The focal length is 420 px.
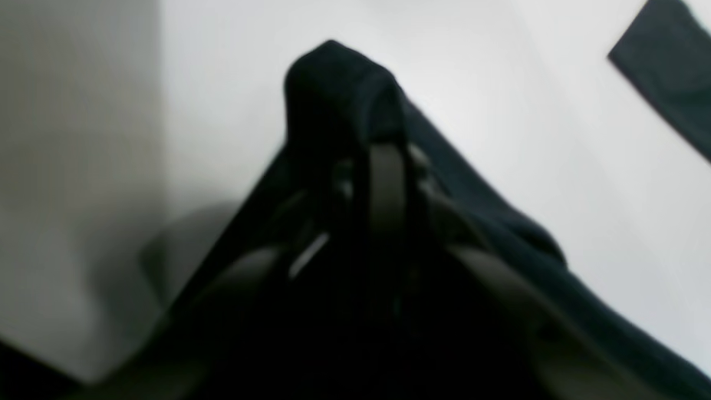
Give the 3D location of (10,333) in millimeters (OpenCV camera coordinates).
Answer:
(-111, 43, 137)

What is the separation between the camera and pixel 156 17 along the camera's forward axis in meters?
0.180

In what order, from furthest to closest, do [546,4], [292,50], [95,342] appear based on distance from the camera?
[546,4], [292,50], [95,342]

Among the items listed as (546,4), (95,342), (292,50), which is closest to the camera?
(95,342)

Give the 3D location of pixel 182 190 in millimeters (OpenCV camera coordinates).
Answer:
(-67, -4, 165)

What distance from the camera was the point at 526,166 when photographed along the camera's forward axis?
22.3 centimetres

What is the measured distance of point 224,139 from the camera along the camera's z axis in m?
0.175

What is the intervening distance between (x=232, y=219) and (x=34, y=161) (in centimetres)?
7.1

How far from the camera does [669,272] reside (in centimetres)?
23.6

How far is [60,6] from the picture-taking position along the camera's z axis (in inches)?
6.63

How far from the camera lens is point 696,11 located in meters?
0.317

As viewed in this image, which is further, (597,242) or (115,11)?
(597,242)

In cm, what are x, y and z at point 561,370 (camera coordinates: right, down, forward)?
(2.8, 2.3, 5.5)

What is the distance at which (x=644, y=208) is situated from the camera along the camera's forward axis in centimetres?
24.3

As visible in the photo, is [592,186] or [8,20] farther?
[592,186]

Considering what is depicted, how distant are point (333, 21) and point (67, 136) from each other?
0.127m

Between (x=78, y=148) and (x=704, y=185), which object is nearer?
(x=78, y=148)

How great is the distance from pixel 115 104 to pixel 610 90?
10.89 inches

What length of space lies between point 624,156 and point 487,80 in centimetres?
10.1

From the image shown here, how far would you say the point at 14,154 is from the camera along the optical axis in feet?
0.493

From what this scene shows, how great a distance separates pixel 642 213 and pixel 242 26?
0.243m

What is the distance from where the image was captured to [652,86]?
0.274 meters

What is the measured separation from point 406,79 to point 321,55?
0.146ft
